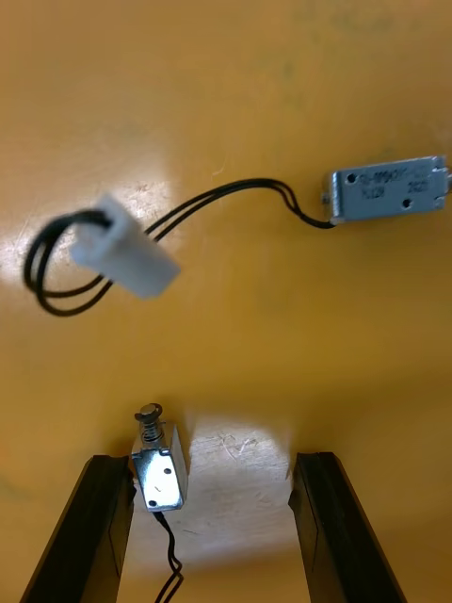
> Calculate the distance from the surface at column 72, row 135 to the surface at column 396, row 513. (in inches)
approx. 5.1 inches
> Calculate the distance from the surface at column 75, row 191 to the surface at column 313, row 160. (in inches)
approx. 2.1 inches
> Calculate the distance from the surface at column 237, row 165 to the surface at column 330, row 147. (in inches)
approx. 0.8 inches
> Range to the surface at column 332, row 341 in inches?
approx. 3.6 inches
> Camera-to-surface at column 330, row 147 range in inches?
approx. 3.1 inches
